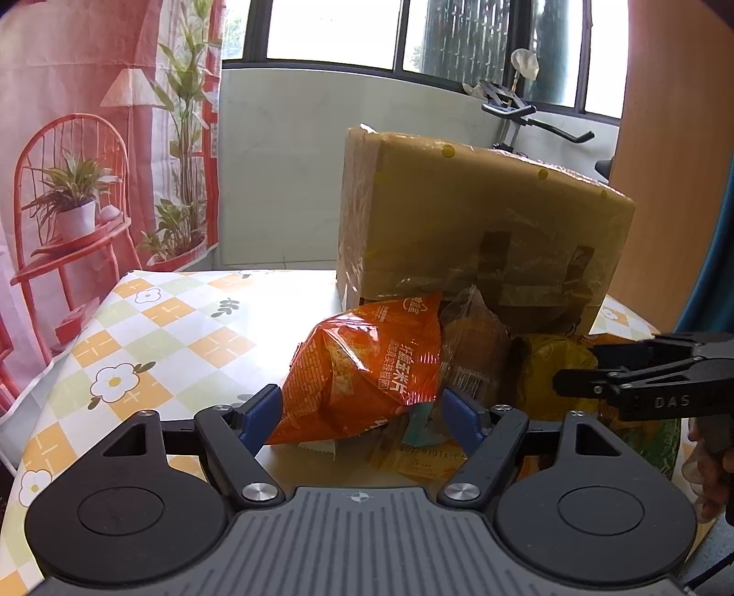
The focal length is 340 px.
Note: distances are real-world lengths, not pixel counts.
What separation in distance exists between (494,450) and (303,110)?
1578mm

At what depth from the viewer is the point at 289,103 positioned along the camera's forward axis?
1.284 metres

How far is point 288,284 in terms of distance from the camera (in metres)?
0.455

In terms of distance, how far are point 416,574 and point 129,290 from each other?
49.3cm

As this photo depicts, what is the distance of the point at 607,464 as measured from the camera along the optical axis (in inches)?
2.30

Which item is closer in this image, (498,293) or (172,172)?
(498,293)

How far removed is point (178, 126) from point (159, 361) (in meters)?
1.014

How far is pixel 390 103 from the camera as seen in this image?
1.420 metres

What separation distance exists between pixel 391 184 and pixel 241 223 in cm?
141.9

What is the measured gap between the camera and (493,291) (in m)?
0.287

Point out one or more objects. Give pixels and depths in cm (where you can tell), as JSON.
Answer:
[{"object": "clear-wrapped brown snack", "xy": [473, 349]}, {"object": "yellow bag", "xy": [546, 367]}, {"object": "checked flower-pattern cloth", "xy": [152, 330], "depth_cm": 32.4}, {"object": "orange chip bag", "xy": [367, 367], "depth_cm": 17.3}, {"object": "taped cardboard box", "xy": [477, 229], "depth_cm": 25.4}]

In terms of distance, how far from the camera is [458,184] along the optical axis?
23.3cm

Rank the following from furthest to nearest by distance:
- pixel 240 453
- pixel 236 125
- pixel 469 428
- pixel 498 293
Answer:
pixel 236 125
pixel 498 293
pixel 469 428
pixel 240 453

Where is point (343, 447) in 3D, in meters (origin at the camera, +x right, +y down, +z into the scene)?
(-0.015, 0.100, 0.234)

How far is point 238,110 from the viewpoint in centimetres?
122.3

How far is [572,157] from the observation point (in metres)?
1.213

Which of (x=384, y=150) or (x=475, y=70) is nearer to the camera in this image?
(x=384, y=150)

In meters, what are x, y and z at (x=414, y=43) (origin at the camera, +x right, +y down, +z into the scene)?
(0.265, -1.404, 1.380)
